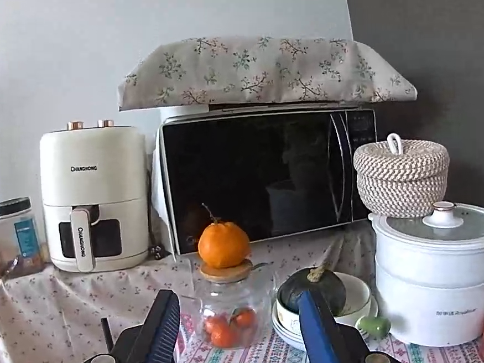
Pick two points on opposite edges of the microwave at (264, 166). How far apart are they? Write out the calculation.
Real span ≈ 25.5 cm
Edges: (256, 107), (275, 237)
Span in pixels = √((275 - 256)² + (237 - 107)²) = 131 px
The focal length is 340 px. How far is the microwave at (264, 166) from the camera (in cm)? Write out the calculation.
Depth = focal length × real span / span in pixels = 340 × 25.5 / 131 = 66.2 cm
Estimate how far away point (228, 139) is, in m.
0.603
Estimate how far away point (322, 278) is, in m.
0.503
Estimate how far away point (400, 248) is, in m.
0.432
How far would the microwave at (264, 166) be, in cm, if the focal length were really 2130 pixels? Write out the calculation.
Depth = focal length × real span / span in pixels = 2130 × 25.5 / 131 = 414.6 cm
